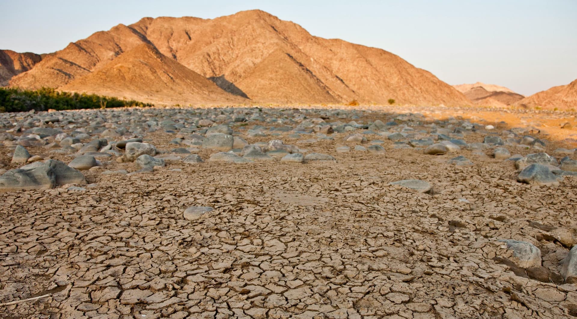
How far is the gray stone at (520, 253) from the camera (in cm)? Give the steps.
Opposite edges: (498, 240), (541, 265)
True size ≈ 22.2 cm
Size in pixels = √((541 − 498)² + (265 − 240)²) = 50 px
Focal length ≈ 360 px
Depth = focal length × true size ÷ size in pixels = 360 × 22.2 ÷ 50 = 159.8 cm
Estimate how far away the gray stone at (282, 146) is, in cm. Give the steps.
Opposite edges: (267, 146), (298, 148)
True size ≈ 35.4 cm
Size in pixels = √((298 − 267)² + (148 − 146)²) = 31 px
Depth = focal length × true size ÷ size in pixels = 360 × 35.4 ÷ 31 = 411.1 cm
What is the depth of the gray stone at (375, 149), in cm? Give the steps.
Opposite edges: (367, 148), (385, 150)
True size ≈ 21.8 cm
Size in pixels = √((385 − 367)² + (150 − 148)²) = 18 px
Depth = focal length × true size ÷ size in pixels = 360 × 21.8 ÷ 18 = 436.0 cm
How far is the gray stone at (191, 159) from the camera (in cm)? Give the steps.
Opposite edges: (182, 160), (203, 160)
True size ≈ 20.2 cm
Size in pixels = 203 − 182 = 21 px
Depth = focal length × true size ÷ size in pixels = 360 × 20.2 ÷ 21 = 346.3 cm
